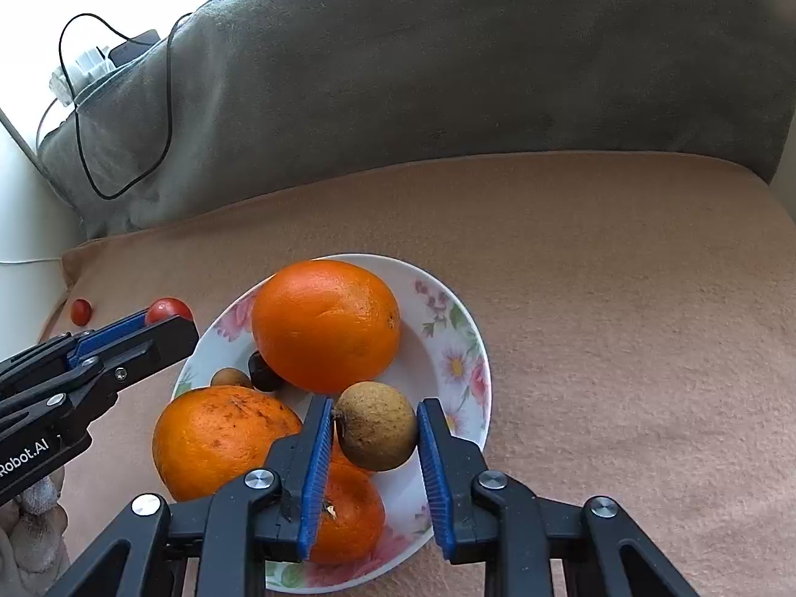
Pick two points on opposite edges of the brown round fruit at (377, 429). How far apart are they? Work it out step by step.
True size ≈ 2.9 cm
Opposite edges: (368, 382), (385, 470)
Apparent size = sqrt((385 - 368)^2 + (470 - 382)^2) = 90 px
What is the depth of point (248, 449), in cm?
13.4
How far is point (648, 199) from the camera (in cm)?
19.2
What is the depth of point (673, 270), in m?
0.164
